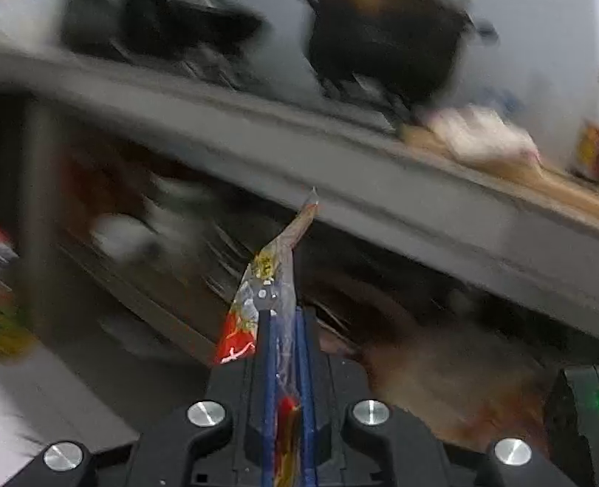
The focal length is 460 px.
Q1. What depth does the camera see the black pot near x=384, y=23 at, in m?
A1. about 0.619 metres

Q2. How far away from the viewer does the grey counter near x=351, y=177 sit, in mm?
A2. about 493 millimetres

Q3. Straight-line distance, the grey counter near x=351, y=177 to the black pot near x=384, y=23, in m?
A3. about 0.296 metres

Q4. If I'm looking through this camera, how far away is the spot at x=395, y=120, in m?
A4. about 0.728 metres

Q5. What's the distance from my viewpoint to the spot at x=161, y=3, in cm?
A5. about 78.1 centimetres

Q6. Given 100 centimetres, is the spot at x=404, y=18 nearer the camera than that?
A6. yes

